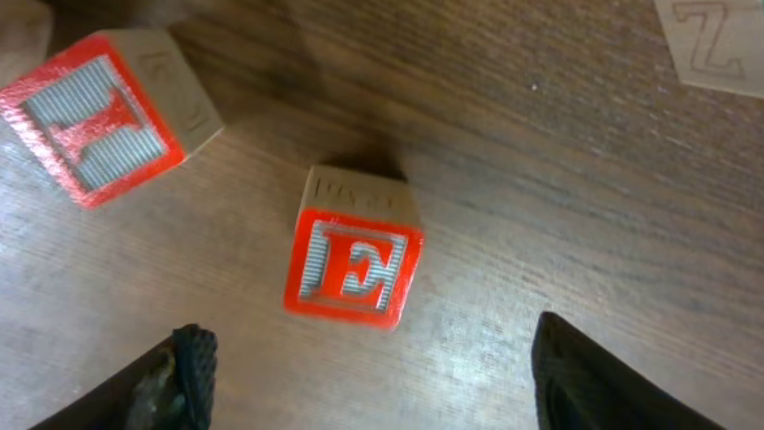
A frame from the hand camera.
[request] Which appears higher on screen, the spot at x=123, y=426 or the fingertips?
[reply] the fingertips
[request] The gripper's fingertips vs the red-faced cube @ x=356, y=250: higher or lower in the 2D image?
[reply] lower
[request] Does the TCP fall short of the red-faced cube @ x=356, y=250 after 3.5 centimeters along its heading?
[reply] no
